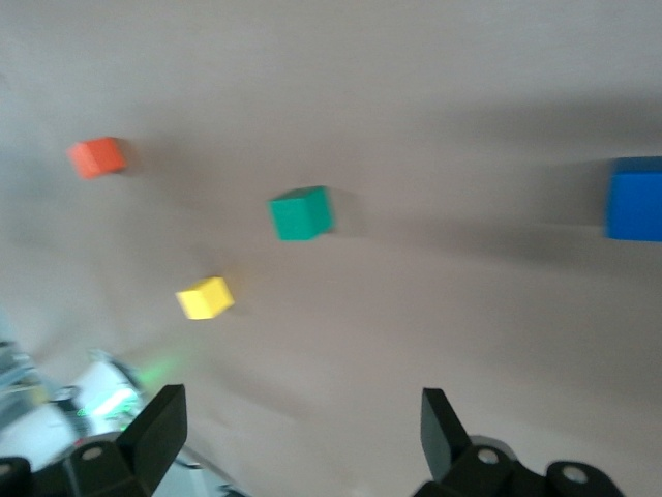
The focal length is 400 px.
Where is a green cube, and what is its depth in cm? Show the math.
Pixel: (302, 214)
Edge pixels: (273, 221), (330, 207)
Apparent span = √((330 − 273)² + (221 − 207)²) = 59 px
Physical span ≈ 6.8 cm
Depth = focal length × physical span / apparent span = 400 × 6.8 / 59 = 46.1 cm
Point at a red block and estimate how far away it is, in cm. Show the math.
Pixel: (95, 157)
Edge pixels: (73, 163), (119, 150)
Apparent span = √((119 − 73)² + (163 − 150)²) = 48 px
Physical span ≈ 7.4 cm
Depth = focal length × physical span / apparent span = 400 × 7.4 / 48 = 61.7 cm
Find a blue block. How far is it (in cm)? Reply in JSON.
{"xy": [635, 196], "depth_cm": 27.4}
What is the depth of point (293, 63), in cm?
42.1
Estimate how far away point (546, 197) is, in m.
0.345
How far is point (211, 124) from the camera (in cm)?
51.7
